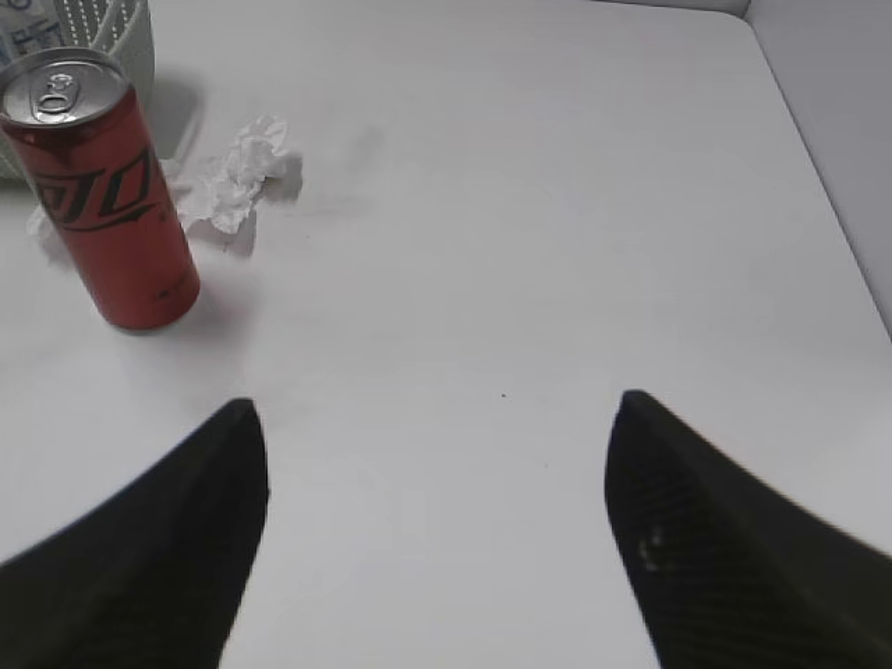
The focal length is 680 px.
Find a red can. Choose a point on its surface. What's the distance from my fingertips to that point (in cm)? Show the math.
Where the fingertips would meet: at (442, 452), depth ≈ 12.1 cm
Red can: at (73, 121), depth ≈ 27.5 cm
Ahead = object depth - fingertip depth = 27.5 - 12.1 = 15.4 cm
Right of the fingertips ≈ -14.8 cm
Down from the fingertips ≈ -10.0 cm
Distance = √(ahead² + right² + down²) = √(15.4² + (-14.8)² + (-10.0)²) = 23.6 cm
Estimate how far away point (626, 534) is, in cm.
11.3
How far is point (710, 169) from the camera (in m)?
0.51
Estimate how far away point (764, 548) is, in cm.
7.4
